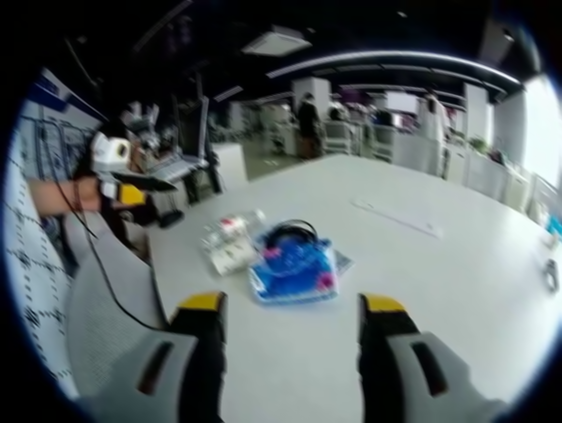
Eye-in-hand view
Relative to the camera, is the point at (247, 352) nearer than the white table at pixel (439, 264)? Yes.
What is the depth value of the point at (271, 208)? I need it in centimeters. 58.1 cm.
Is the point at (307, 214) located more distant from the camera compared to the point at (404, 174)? No.
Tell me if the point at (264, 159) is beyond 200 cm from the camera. Yes.
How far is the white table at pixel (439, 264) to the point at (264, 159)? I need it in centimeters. 433.0 cm.
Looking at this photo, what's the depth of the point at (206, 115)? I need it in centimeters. 55.0 cm.
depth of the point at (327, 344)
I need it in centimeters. 21.4 cm.
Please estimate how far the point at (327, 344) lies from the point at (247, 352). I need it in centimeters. 11.6 cm.
